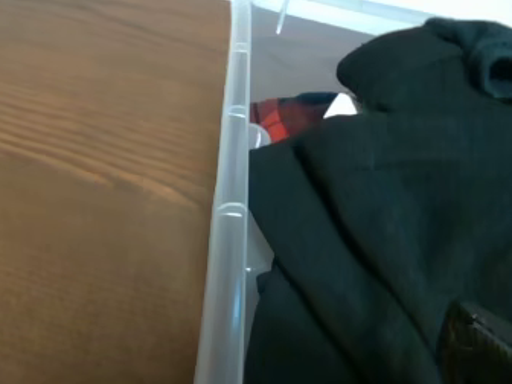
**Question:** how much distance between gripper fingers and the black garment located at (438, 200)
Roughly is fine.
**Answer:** 4 inches

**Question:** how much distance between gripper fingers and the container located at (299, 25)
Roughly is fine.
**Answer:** 9 inches

